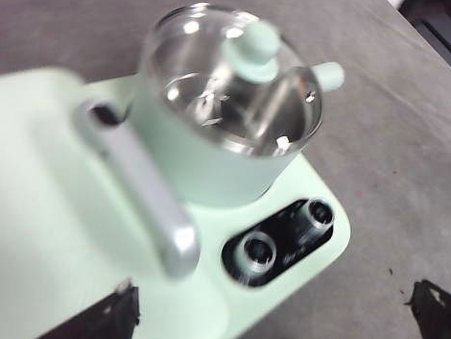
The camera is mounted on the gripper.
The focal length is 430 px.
hand lateral shift for the lid knob @ [249, 52] (cm; positive means right):
-2
gripper-frame up/down to the lid knob @ [249, 52] (cm; use signs: + is up):
+5
jaw tips to the lid knob @ [249, 52] forward along the gripper's axis (cm):
25
